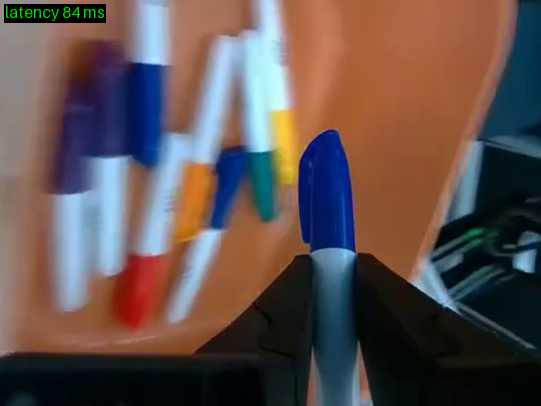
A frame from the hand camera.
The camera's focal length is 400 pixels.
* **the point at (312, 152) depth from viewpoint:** 5 inches
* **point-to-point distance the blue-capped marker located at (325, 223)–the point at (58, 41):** 4 inches
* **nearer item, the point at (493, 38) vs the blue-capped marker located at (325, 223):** the blue-capped marker located at (325, 223)
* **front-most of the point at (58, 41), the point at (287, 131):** the point at (58, 41)
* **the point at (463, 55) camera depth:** 6 inches
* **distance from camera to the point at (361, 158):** 7 inches
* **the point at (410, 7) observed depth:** 6 inches
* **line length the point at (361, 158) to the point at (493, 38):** 3 inches
